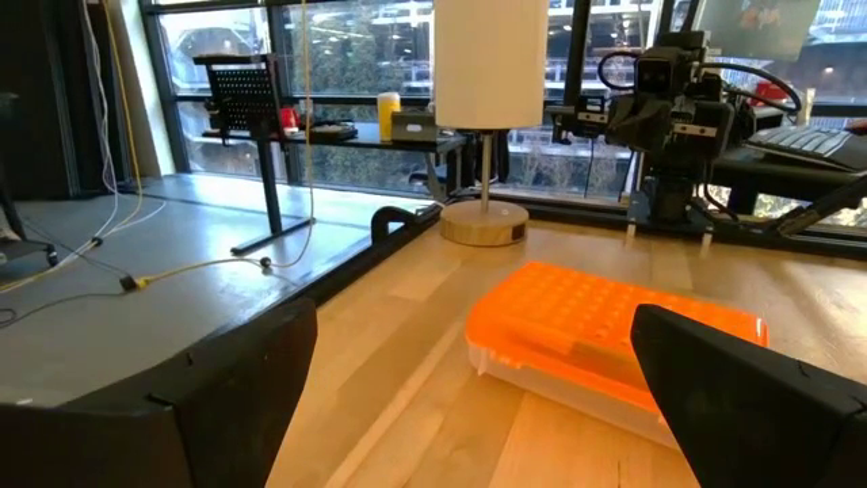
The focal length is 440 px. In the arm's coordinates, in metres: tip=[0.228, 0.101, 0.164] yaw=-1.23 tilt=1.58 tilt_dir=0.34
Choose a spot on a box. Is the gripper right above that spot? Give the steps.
Box: pixel (611, 344)
Spot straight below the gripper: below the picture
Offset right in the picture: about 0.118 m
Offset up in the picture: about 0.176 m
Picture right, in the arm's axes = (cos(yaw), sin(yaw)) = (cos(-1.23), sin(-1.23)) = (0.334, -0.942)
Picture up, in the arm's axes = (-sin(yaw), cos(yaw)) = (0.942, 0.334)
Move = offset right * picture right + offset up * picture up = 0.118 * (0.334, -0.942) + 0.176 * (0.942, 0.334) = (0.205, -0.052) m
New position = tip + move = (0.228, 0.101) + (0.205, -0.052) = (0.433, 0.049) m
Distance to move = sqrt(0.205^2 + (-0.052)^2) = 0.211 m
Lined up (within 0.02 m)? 0.211 >= 0.02, so no
